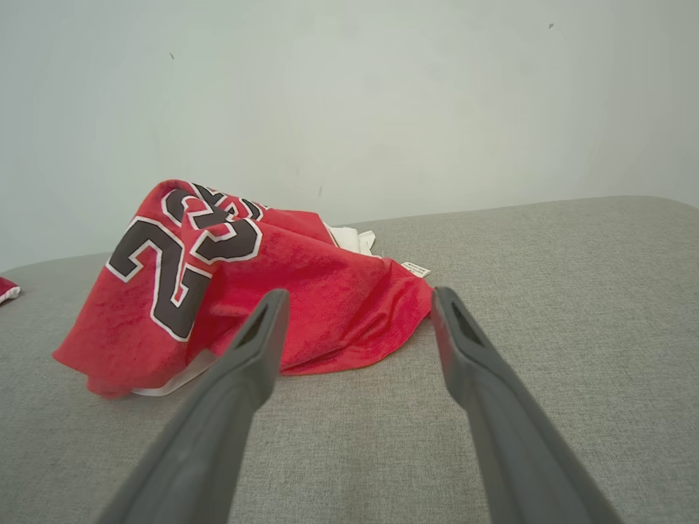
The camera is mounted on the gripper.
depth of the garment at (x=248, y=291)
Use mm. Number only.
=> 240
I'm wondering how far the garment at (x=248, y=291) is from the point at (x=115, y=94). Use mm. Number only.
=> 584
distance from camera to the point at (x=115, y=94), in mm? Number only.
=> 628
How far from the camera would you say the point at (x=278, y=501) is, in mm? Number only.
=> 178
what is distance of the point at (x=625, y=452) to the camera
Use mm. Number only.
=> 161
